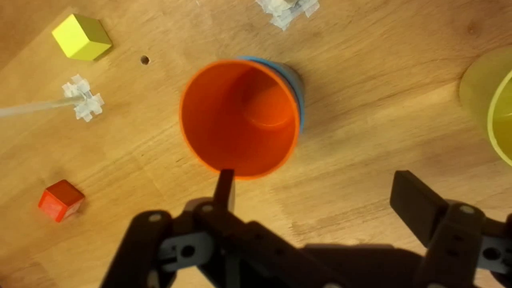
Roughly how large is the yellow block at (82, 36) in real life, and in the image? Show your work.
True size: about 4.4 cm
Edge pixels: (62, 50), (101, 24)
Size in the image = sqrt((101 - 62)^2 + (50 - 24)^2) = 47 px
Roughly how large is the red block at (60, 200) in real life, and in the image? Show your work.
True size: about 4.5 cm
Edge pixels: (46, 188), (74, 212)
Size in the image = sqrt((74 - 46)^2 + (212 - 188)^2) = 37 px
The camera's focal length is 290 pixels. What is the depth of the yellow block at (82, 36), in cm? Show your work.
Depth = focal length * true size / size in the image = 290 * 4.4 / 47 = 27.1 cm
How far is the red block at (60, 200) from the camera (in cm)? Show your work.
Depth = focal length * true size / size in the image = 290 * 4.5 / 37 = 35.3 cm
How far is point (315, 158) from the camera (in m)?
0.286
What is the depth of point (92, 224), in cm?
41.1
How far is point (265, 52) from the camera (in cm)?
26.4
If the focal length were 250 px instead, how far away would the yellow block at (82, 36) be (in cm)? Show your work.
Depth = focal length * true size / size in the image = 250 * 4.4 / 47 = 23.4 cm
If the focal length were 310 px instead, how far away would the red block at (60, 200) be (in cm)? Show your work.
Depth = focal length * true size / size in the image = 310 * 4.5 / 37 = 37.7 cm
